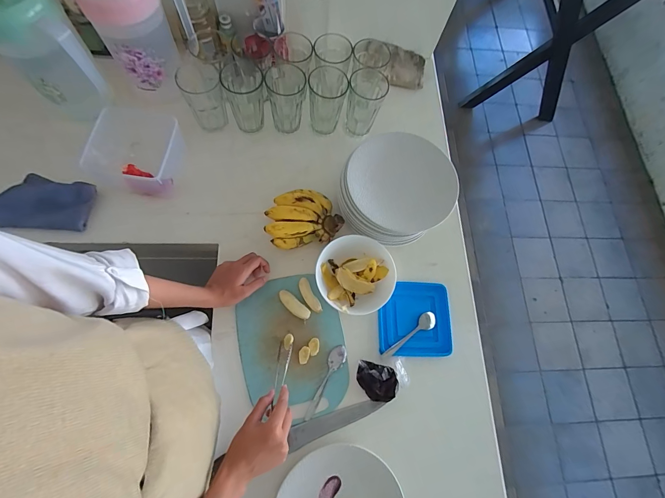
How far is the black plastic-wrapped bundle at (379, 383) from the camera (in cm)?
54.5
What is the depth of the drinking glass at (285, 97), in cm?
66.2
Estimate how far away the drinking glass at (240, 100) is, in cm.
64.6
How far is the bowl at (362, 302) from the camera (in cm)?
59.2
